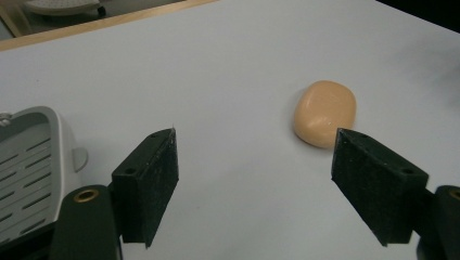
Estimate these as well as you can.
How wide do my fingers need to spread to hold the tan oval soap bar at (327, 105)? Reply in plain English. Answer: Measured across, the tan oval soap bar at (327, 105) comes to 2.2 inches.
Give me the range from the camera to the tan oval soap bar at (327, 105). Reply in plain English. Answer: Relative to the camera, the tan oval soap bar at (327, 105) sits at a depth of 9.4 inches.
